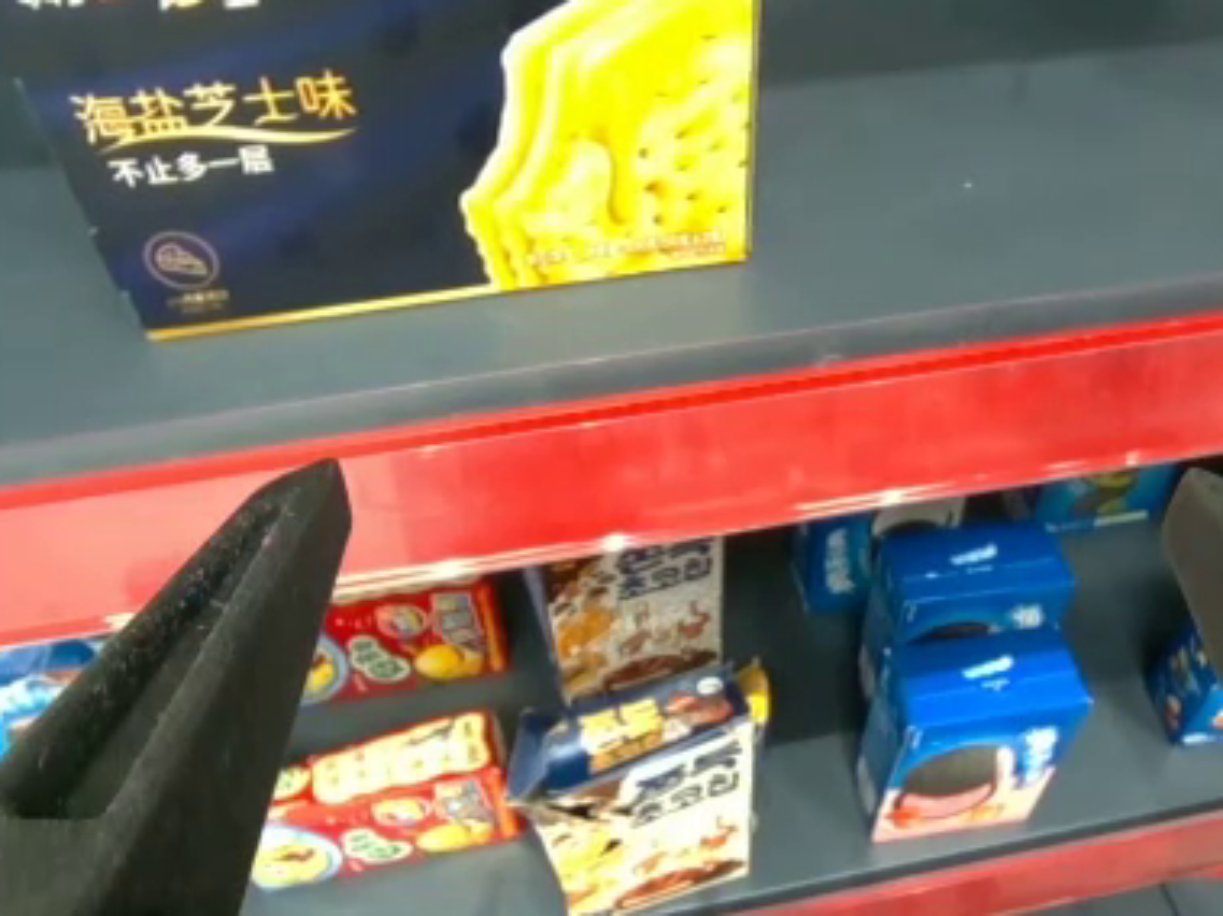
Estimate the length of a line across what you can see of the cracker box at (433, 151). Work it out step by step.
Actual size ≈ 16.0 cm
Edge pixels: (56, 151), (750, 151)
Size in pixels = 750 − 56 = 694 px
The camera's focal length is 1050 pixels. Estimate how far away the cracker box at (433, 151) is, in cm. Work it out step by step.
Distance from the camera = focal length × actual size / size in pixels = 1050 × 16.0 / 694 = 24.2 cm
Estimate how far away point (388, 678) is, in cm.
64.1
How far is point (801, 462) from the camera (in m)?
0.276
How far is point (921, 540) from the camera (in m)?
0.575
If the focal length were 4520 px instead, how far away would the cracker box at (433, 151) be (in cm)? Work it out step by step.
Distance from the camera = focal length × actual size / size in pixels = 4520 × 16.0 / 694 = 104.2 cm
